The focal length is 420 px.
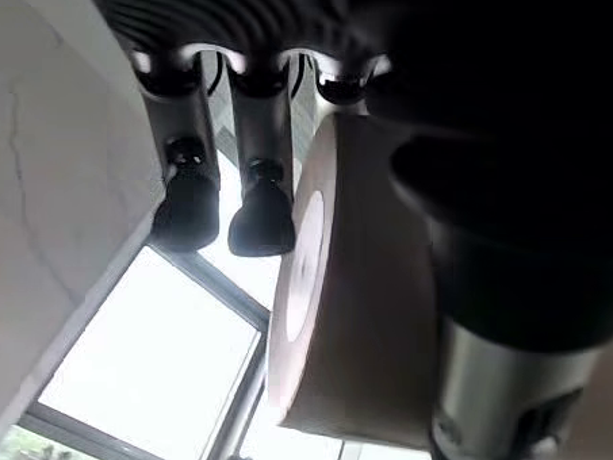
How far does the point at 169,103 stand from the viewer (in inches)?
4.71

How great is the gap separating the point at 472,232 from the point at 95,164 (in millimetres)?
1509

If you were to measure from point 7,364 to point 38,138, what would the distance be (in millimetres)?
655

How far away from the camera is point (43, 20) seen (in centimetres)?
129.7

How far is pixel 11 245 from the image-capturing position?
49.00 inches

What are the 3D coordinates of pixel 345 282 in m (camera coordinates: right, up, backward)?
(0.008, -0.011, -0.087)

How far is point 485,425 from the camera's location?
0.073 metres

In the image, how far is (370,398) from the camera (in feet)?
0.298

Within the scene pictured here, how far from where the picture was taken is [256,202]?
121 millimetres

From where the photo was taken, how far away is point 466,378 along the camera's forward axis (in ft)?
0.235

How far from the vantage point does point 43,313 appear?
130.2 cm

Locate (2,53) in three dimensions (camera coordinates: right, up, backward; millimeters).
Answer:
(-816, 470, -1229)

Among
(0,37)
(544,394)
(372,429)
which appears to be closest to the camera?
(544,394)

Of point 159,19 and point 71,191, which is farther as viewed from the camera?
point 71,191

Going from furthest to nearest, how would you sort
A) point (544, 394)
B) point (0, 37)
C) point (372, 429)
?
point (0, 37) > point (372, 429) > point (544, 394)

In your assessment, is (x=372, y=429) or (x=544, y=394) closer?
(x=544, y=394)

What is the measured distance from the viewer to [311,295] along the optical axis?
0.096m

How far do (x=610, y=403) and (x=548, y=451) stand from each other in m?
0.031

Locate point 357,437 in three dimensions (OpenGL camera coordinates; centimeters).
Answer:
(1.3, -5.3, -10.3)

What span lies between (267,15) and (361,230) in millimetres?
42

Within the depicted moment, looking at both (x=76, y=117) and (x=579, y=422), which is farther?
(x=76, y=117)

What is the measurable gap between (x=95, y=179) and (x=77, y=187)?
0.058 metres

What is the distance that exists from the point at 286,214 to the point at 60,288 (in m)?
1.437
